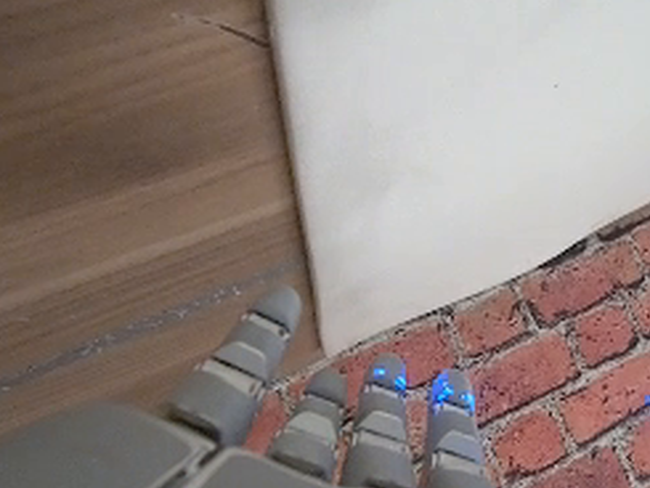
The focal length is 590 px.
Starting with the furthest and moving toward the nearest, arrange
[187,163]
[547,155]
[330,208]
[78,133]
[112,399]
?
[112,399] → [547,155] → [330,208] → [187,163] → [78,133]

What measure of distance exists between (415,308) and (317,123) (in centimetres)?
33.4

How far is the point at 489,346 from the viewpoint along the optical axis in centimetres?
66.4

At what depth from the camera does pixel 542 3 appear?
0.867 feet

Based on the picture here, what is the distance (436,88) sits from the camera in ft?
0.935

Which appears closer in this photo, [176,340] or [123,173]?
[123,173]

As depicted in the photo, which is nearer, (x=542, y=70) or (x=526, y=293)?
(x=542, y=70)

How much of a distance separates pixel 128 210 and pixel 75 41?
0.293ft

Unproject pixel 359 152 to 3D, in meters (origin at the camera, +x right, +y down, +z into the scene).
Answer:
(0.019, -0.040, 0.301)

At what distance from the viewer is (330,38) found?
0.766 ft

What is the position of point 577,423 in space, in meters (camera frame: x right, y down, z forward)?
(0.294, 0.191, 0.630)

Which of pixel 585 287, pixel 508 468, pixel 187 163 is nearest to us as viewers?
pixel 187 163

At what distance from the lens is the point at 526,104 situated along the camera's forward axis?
33.2cm

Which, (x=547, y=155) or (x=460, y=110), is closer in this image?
(x=460, y=110)

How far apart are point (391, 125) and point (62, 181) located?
139mm

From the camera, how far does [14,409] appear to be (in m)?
0.414

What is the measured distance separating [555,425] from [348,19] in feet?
1.782

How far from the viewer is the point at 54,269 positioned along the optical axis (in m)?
0.298

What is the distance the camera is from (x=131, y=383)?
0.462 m

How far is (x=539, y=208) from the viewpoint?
0.475 metres

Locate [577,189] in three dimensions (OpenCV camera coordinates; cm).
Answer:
(21.5, -4.4, 48.5)

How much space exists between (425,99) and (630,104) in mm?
189

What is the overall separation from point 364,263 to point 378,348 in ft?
0.846
